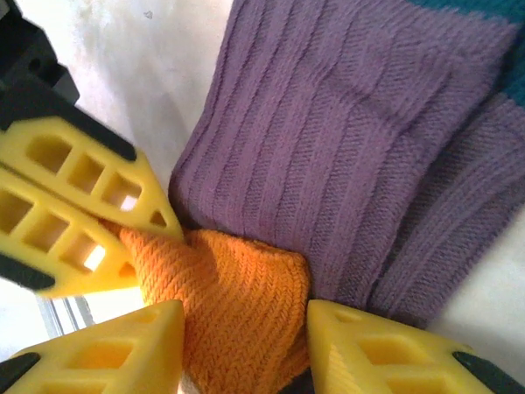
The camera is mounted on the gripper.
> Assuming the gripper stays put, which way should the purple fabric @ (471, 193) be moved to align with it? Choose left or right.
[A] left
[B] right
A
> On the image's horizontal axis, does the purple fabric @ (471, 193) fall left or right of the sock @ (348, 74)?
[A] left
[B] right
B
> Tell me if the purple fabric @ (471, 193) is up or down from the sock in this photo.
[A] up
[B] down
B
